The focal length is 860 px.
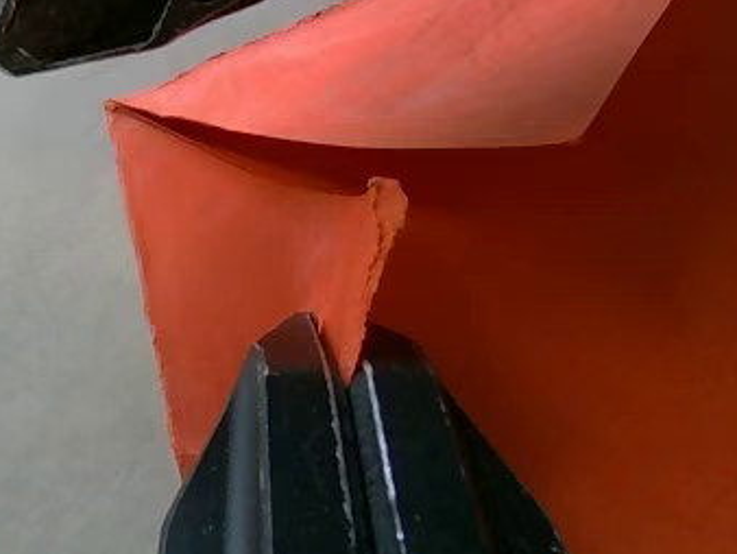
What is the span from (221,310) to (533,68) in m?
0.049

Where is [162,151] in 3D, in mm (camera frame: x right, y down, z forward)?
(-28, -17, 116)

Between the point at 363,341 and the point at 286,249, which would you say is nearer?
the point at 363,341

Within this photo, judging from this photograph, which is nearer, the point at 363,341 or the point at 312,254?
the point at 363,341

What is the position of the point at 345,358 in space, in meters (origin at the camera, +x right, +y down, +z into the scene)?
(-0.002, 0.008, 0.080)

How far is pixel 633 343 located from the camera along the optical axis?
3.76 inches

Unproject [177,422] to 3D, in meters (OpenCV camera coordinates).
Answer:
(-0.023, 0.017, 0.101)

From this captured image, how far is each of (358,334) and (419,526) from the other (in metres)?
0.025

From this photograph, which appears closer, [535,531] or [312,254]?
[535,531]

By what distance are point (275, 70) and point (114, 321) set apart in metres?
0.042

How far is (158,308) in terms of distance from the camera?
4.19 inches

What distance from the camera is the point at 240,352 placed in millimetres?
99

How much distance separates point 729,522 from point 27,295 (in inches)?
3.46

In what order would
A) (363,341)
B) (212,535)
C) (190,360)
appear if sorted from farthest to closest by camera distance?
(190,360)
(363,341)
(212,535)

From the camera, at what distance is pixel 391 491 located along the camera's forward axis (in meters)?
0.064

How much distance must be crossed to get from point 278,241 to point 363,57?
0.103 ft

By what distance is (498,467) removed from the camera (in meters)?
0.072

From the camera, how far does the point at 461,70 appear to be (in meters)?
0.114

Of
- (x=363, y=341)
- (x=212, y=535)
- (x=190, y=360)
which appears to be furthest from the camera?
(x=190, y=360)

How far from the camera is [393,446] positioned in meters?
0.068

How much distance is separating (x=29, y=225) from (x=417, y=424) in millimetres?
74

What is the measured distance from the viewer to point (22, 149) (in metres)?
0.126

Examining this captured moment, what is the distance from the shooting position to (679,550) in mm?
87
